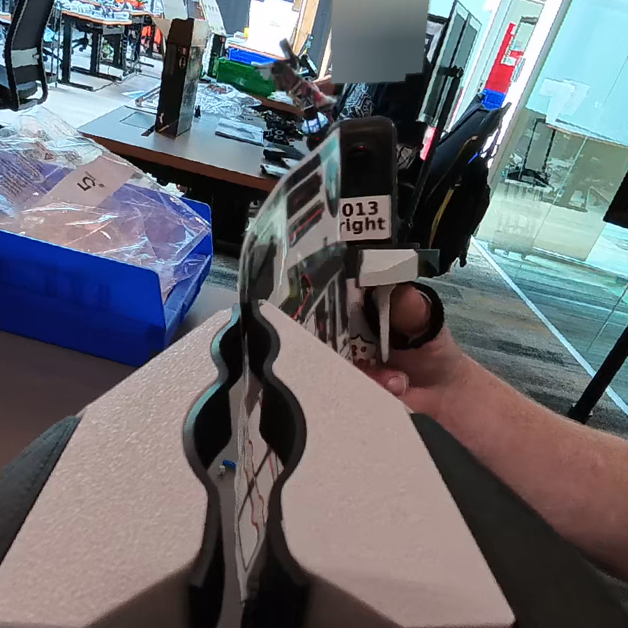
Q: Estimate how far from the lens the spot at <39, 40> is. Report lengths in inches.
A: Approx. 121.8 in
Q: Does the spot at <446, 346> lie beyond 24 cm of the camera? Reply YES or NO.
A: YES
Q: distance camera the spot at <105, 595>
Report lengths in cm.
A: Approx. 6.1 cm
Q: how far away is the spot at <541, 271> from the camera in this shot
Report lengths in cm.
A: Approx. 423.6 cm
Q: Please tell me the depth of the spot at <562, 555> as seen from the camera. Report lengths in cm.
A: Approx. 7.3 cm
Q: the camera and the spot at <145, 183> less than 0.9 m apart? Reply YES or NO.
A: YES
